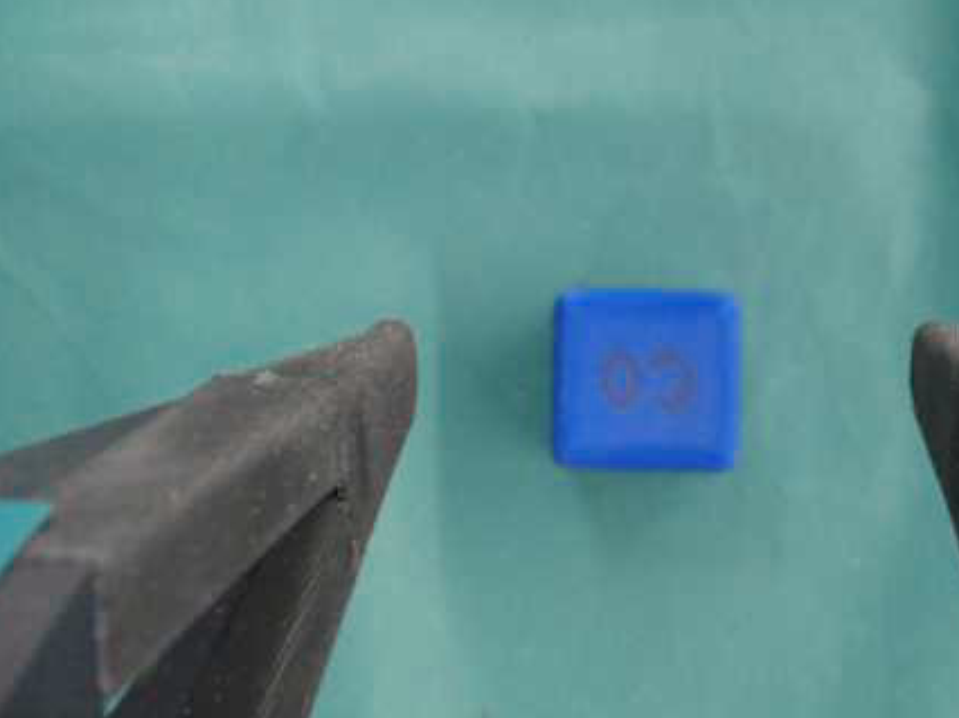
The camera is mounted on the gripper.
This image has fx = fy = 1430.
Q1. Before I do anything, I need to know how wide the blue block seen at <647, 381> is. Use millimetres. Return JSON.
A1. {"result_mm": 39}

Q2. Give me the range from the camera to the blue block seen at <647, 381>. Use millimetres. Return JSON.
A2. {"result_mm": 302}

